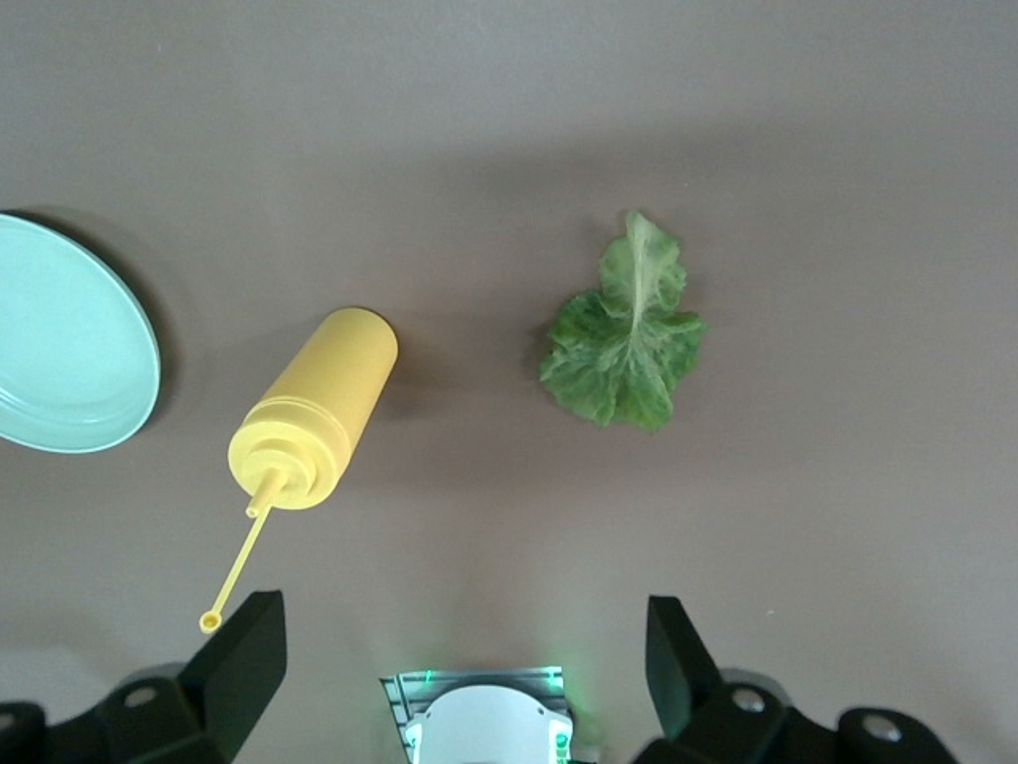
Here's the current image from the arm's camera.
- the leaf, width
No need to be exact.
- ~10 centimeters
- Guess the length of the leaf. No need to be exact.
- ~15 centimeters
- Is the blue plate or the yellow squeeze bottle the nearer one?
- The yellow squeeze bottle
- Along the viewing direction, how far away is the leaf? No need to be exact.
- ~46 centimeters
- Between the blue plate at pixel (80,350) and the leaf at pixel (624,349), how far is it? No need to be exact.
- ~43 centimeters
